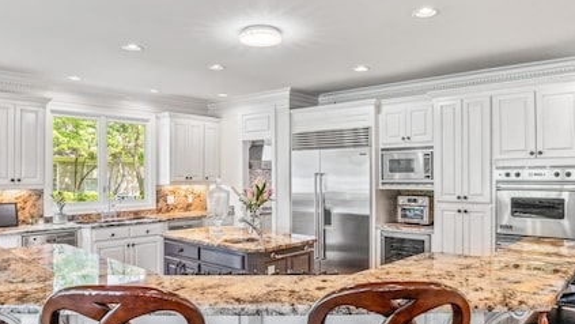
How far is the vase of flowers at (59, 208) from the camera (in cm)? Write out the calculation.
Edges: (57, 190), (61, 223)
Actual size ≈ 39.7 cm
Apparent size = √((61 - 57)² + (223 - 190)²) = 33 px
Focal length ≈ 450 px
Depth = focal length · actual size / apparent size = 450 · 39.7 / 33 = 541.4 cm
